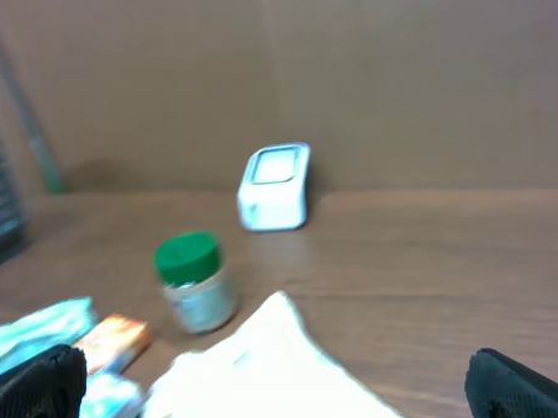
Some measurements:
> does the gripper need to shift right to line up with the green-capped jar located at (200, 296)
no
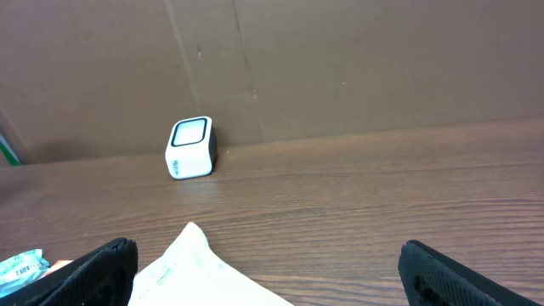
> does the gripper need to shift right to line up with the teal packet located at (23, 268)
no
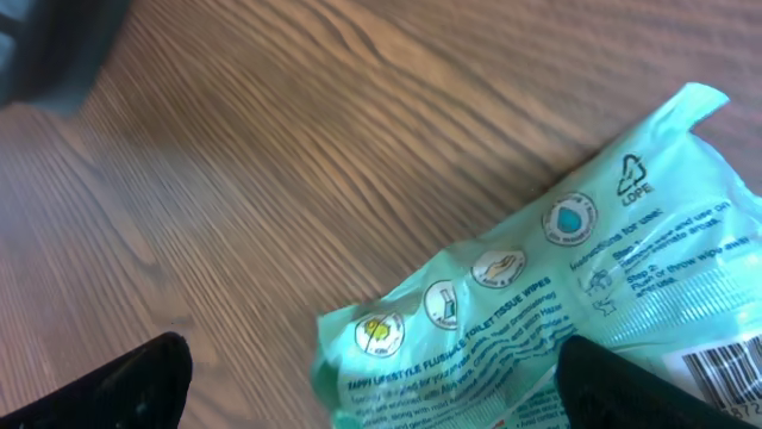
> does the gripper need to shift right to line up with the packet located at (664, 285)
yes
